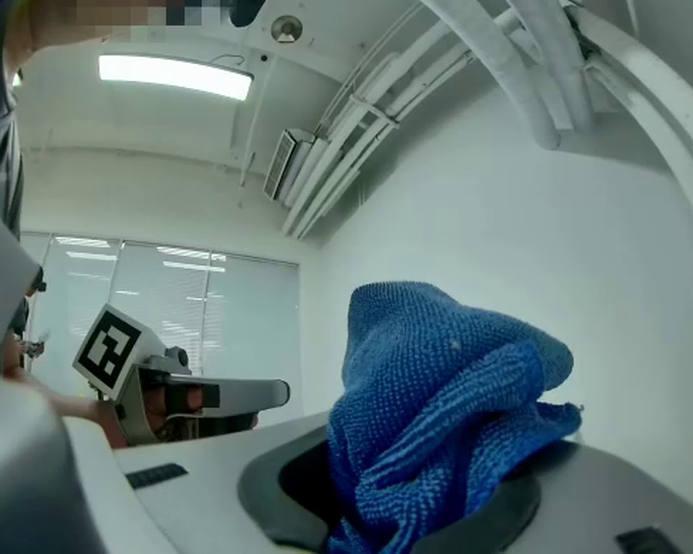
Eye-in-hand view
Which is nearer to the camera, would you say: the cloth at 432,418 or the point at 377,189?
Of the cloth at 432,418 and the point at 377,189, the camera is closer to the cloth at 432,418.
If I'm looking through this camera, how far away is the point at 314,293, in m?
The point at 314,293 appears at a camera distance of 2.756 m.
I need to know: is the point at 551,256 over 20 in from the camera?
Yes.
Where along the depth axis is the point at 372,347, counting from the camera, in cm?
The distance between the lens and the point at 372,347 is 7.5 cm.
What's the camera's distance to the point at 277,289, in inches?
The range from the camera to the point at 277,289 is 102.4 in.
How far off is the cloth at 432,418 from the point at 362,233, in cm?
As the crow flies, the point at 362,233 to the cloth at 432,418 is 207.4 cm.
